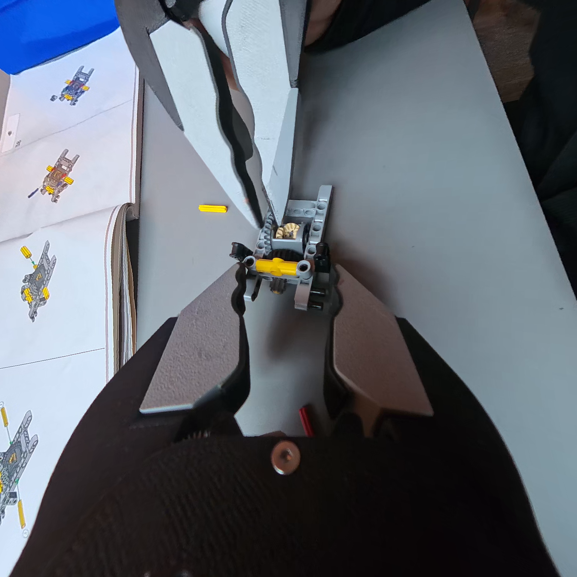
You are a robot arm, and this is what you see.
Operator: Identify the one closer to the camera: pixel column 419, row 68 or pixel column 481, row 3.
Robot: Pixel column 419, row 68 is closer.
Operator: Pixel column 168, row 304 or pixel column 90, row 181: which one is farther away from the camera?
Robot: My answer is pixel column 90, row 181.
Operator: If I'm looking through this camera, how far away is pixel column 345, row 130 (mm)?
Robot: I'd say 179 millimetres.
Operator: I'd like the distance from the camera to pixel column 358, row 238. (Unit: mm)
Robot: About 155 millimetres from the camera.
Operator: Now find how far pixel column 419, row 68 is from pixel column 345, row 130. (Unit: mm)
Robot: They're about 69 millimetres apart.
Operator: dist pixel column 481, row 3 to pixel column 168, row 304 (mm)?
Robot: Straight line: 1707 millimetres.
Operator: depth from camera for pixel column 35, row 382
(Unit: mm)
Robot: Its depth is about 180 millimetres.
